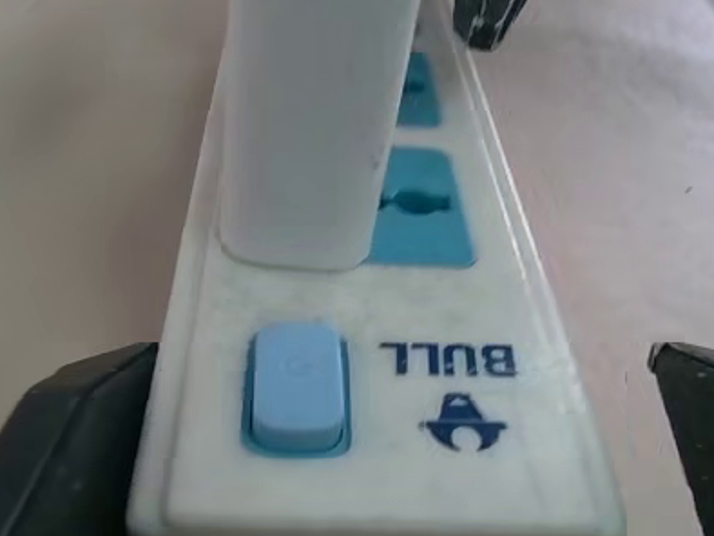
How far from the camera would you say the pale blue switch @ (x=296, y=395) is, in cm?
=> 8.0 cm.
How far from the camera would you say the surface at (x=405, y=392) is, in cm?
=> 8.7 cm.
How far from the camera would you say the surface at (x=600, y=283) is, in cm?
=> 16.6 cm.
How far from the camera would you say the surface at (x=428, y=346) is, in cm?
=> 9.3 cm.
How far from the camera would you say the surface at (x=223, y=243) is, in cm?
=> 10.4 cm.
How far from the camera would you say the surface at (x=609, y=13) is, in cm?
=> 28.2 cm.
